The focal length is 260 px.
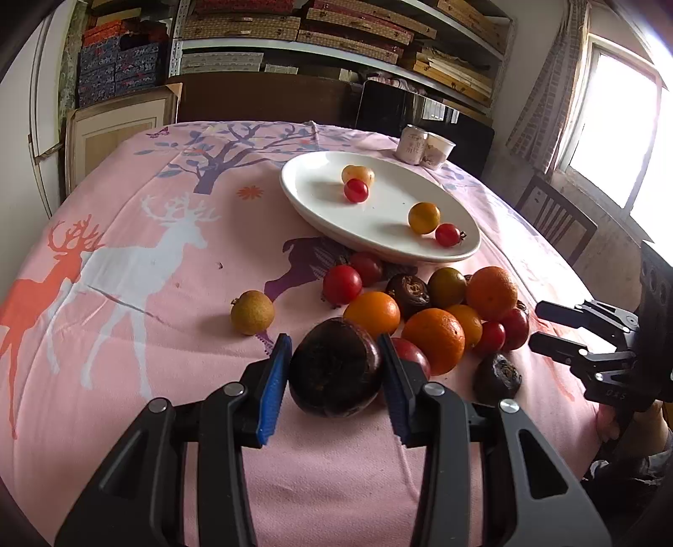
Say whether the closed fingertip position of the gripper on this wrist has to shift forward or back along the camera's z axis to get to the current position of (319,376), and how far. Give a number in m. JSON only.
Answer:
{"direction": "back", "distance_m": 0.032}

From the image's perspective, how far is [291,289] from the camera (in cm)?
20.3

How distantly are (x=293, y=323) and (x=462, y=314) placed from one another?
0.125 meters

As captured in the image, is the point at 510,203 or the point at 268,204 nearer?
the point at 268,204

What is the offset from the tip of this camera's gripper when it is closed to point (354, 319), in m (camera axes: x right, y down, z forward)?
(0.014, -0.008, 0.033)

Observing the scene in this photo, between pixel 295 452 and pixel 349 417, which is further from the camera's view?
pixel 349 417

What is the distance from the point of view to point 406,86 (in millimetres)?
1159

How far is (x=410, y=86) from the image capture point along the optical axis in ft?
3.875

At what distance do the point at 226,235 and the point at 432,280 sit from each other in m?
0.194

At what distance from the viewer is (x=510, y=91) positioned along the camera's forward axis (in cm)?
110.5

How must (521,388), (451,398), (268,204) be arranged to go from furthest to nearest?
(268,204) → (521,388) → (451,398)

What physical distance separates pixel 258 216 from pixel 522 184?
167.4cm

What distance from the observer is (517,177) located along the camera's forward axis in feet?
4.090

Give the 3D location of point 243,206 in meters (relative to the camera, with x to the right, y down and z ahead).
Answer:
(-0.100, -0.079, 0.271)

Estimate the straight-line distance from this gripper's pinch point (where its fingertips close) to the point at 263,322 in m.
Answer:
0.052

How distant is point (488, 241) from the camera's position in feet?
1.154

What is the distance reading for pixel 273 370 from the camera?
3.58 inches

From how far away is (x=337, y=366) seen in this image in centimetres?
9.9

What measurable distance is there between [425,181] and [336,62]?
3.792ft

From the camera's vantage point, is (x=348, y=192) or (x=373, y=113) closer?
(x=348, y=192)

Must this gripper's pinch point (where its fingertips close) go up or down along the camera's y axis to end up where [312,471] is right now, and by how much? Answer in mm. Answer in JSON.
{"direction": "down", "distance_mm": 67}

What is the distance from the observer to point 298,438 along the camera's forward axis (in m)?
0.121

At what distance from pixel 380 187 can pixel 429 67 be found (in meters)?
1.260

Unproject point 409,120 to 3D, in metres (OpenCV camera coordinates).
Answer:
(0.400, -0.823, 1.139)

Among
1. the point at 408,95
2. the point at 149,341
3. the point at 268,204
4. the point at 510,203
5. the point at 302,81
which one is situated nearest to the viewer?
the point at 149,341

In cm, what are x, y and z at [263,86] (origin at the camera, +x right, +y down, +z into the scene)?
(-32.1, -88.1, 92.9)

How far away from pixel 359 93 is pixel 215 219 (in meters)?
1.233
